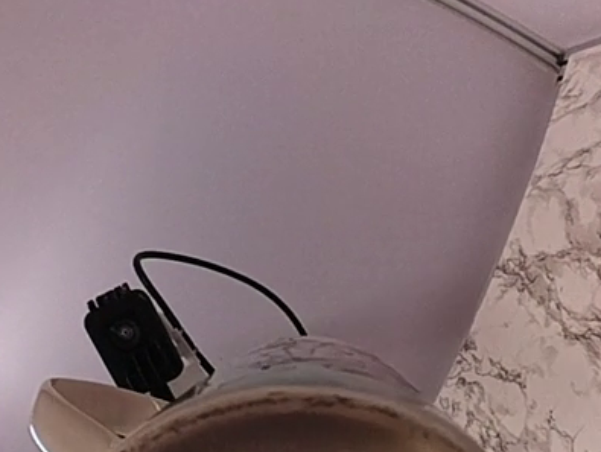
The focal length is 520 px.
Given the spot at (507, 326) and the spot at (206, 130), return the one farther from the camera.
The spot at (206, 130).
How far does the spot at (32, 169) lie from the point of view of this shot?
71.8 cm.
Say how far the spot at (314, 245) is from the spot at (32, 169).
44.1 cm.
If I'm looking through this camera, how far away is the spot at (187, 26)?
73.3 cm.
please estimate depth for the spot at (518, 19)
74.2 cm.
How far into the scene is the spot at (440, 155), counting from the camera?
78.5 cm.
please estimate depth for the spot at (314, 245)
77.1 cm.
